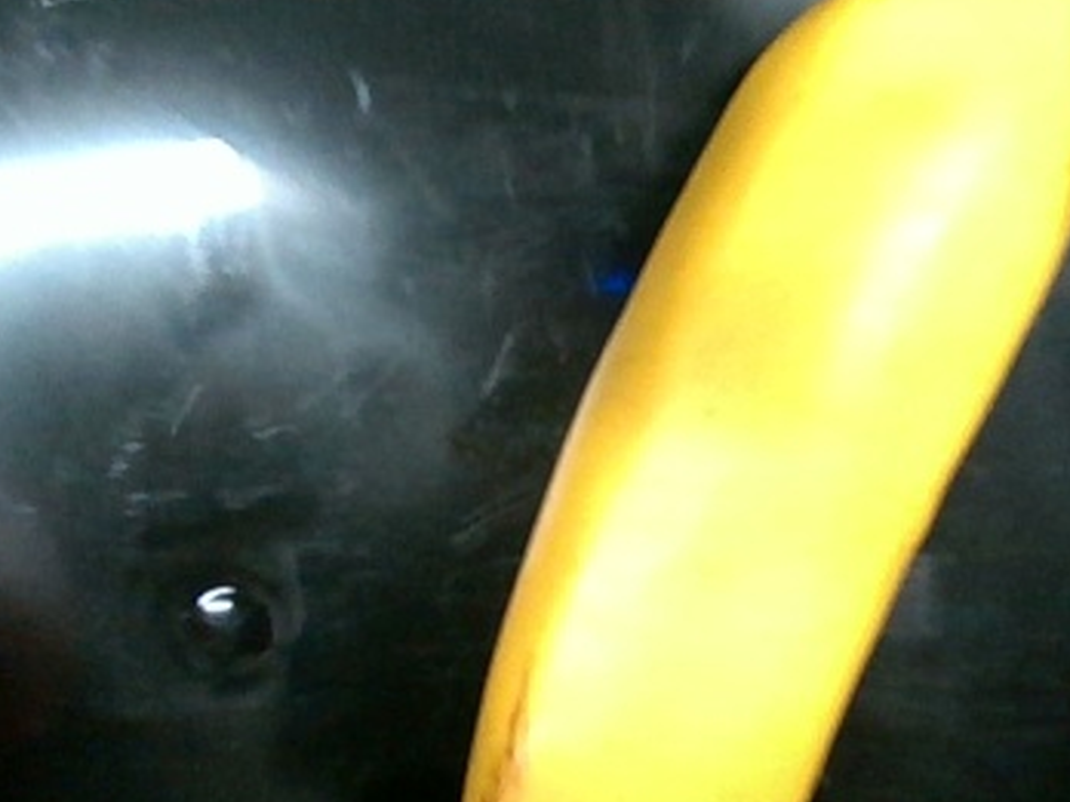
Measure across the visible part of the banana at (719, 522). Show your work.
Real size ≈ 3.6 cm
Opposite edges: (558, 466), (898, 585)
Size in the image = √((898 - 558)² + (585 - 466)²) = 360 px
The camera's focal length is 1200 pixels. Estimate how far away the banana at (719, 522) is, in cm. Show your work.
Distance from the camera = focal length · real size / size in the image = 1200 · 3.6 / 360 = 12.0 cm
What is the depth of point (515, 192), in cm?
14.0
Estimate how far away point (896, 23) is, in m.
0.110
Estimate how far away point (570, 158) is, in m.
0.139
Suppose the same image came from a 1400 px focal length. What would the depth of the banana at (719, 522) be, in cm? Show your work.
Distance from the camera = focal length · real size / size in the image = 1400 · 3.6 / 360 = 14.0 cm
